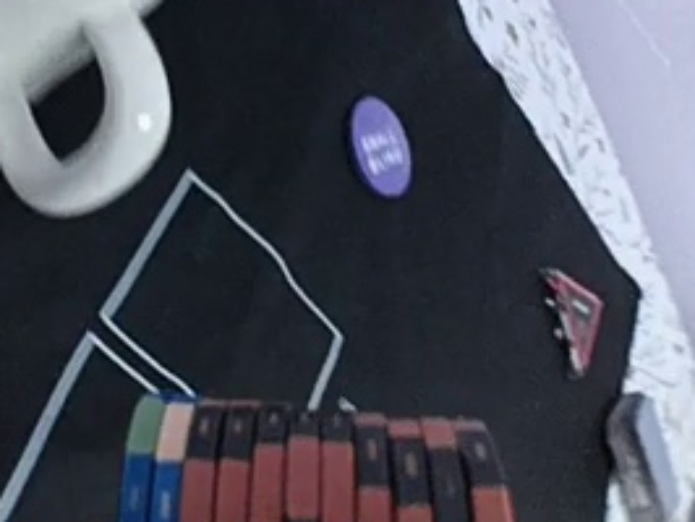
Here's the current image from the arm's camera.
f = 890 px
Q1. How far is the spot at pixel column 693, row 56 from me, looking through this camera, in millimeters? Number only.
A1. 684

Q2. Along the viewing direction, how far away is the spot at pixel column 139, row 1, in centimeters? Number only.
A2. 20.4

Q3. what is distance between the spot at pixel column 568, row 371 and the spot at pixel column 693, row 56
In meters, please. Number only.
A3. 0.323

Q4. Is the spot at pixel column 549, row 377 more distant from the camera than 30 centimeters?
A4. yes

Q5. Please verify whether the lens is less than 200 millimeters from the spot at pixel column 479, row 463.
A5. yes

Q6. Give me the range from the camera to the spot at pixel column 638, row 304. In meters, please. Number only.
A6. 0.631

